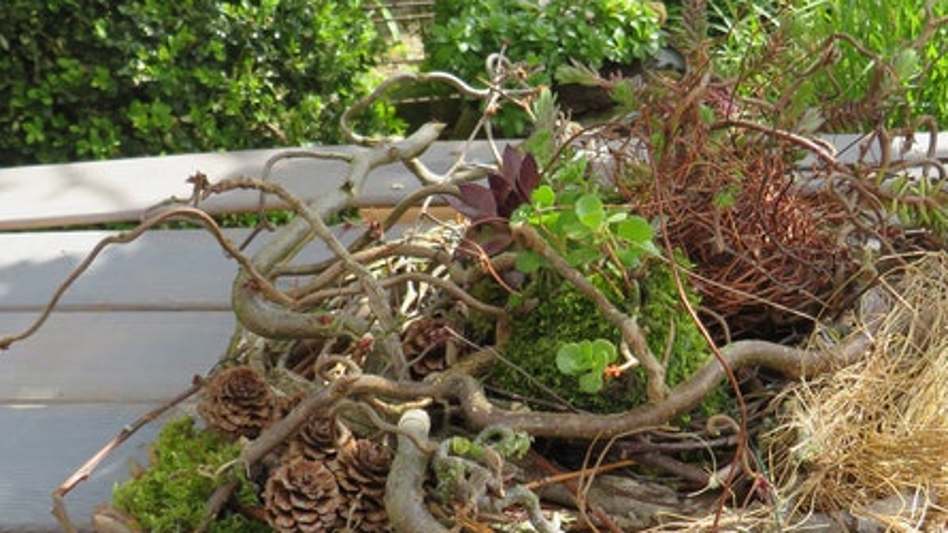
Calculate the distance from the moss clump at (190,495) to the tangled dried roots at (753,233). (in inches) around 12 inches
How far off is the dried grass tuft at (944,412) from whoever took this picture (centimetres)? around 90 centimetres
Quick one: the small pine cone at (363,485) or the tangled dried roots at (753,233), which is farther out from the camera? the tangled dried roots
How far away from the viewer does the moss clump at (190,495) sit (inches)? around 34 inches
